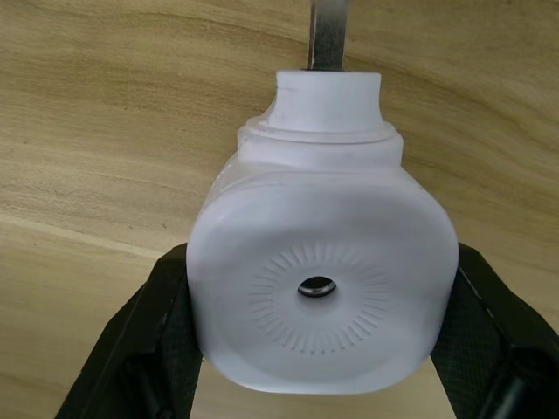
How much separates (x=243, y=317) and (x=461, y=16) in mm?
97

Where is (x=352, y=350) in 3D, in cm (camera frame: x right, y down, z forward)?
(1.6, 3.2, 7.7)

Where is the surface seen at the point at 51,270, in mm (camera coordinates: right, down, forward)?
(-91, 24, 134)

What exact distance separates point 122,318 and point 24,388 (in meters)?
0.158

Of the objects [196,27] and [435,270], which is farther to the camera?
[196,27]

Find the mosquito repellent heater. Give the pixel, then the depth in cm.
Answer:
(320, 276), 7.7 cm

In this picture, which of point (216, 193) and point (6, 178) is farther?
point (6, 178)

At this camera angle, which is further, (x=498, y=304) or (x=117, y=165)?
(x=117, y=165)

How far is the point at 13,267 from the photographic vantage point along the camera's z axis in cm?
13.5

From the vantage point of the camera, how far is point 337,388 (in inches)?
3.15

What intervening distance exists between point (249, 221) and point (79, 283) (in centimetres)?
10.8

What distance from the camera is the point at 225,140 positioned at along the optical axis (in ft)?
0.355

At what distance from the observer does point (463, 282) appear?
2.79 inches

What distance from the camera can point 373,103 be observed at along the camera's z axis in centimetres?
6.7

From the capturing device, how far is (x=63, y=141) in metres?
0.111

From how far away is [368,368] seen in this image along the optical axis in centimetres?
7.9

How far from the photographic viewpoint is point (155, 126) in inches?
4.22

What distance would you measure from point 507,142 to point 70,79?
0.138 metres
